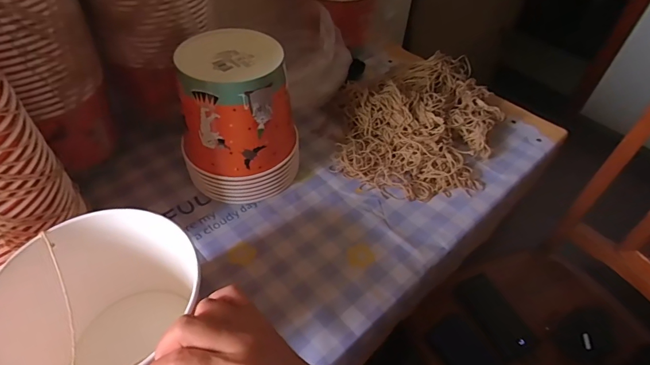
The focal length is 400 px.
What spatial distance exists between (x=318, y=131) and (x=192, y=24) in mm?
256

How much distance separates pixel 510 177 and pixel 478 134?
8.4cm

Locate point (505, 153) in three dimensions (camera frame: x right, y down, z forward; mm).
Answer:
(308, -50, 681)

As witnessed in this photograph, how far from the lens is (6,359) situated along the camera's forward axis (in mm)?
304

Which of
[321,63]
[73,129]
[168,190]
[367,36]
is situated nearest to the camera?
[73,129]

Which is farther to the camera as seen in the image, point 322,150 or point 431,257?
point 322,150

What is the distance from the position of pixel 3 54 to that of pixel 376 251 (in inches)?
18.36

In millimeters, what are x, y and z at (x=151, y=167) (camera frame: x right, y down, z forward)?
(-263, -22, 602)

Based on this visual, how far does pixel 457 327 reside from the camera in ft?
2.472

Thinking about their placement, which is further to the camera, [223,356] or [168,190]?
[168,190]

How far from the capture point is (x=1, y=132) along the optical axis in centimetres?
33.1

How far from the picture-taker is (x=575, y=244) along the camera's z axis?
2.893ft

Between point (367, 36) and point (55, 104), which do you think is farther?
point (367, 36)

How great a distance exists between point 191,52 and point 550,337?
2.668 feet

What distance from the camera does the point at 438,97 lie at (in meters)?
0.662

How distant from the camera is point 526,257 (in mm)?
908

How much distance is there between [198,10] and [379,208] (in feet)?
1.208

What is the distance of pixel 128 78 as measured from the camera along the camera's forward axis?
597mm

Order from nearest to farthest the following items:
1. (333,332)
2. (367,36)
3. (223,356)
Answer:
(223,356) → (333,332) → (367,36)

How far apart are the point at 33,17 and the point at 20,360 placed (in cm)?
32.7

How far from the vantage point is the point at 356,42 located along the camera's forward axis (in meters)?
0.823

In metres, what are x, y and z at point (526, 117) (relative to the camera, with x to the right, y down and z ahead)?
(0.386, -0.124, 0.764)

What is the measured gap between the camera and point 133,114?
2.032ft
